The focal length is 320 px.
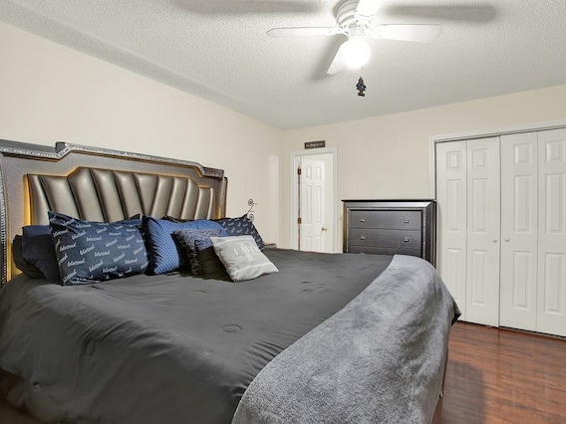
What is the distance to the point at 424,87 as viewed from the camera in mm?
3095

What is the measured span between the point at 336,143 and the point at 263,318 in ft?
11.6

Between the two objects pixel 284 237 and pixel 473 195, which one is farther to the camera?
pixel 284 237

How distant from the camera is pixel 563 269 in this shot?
3156 mm

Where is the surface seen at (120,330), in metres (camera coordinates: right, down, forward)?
(-0.57, 0.41, 1.08)

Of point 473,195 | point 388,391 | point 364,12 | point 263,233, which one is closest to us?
point 388,391

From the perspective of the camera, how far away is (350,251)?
383 centimetres

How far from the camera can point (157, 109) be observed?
2.89 m

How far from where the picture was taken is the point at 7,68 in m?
1.94

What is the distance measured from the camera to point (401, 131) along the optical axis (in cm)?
391

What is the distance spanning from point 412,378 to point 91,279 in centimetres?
162

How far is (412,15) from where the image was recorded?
1.98 metres

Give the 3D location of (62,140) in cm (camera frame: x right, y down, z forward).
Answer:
(-157, -51, 220)

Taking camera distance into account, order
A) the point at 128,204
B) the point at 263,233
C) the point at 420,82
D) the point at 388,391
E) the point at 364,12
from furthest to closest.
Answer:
the point at 263,233
the point at 420,82
the point at 128,204
the point at 364,12
the point at 388,391

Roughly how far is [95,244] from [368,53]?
1.88 meters

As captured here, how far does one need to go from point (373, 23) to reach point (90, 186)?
86.7 inches

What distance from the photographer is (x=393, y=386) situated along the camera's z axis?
3.04 ft

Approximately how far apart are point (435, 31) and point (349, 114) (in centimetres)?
226

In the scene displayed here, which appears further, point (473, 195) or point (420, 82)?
point (473, 195)

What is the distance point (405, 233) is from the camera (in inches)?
140

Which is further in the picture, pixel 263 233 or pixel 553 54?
pixel 263 233

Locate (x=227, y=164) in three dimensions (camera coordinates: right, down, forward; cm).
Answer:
(-65, -55, 368)

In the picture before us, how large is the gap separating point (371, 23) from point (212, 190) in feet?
6.72
